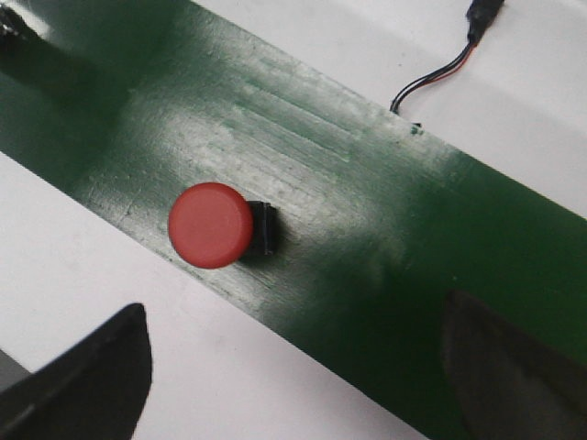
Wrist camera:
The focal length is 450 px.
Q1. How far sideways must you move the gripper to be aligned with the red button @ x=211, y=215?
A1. left: 3.4 cm

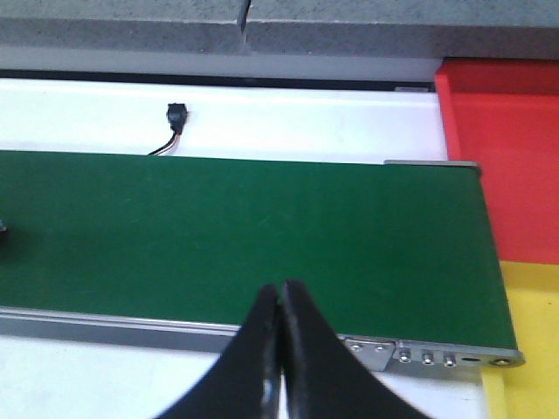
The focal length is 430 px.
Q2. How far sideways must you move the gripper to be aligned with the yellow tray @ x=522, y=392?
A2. right: 17.5 cm

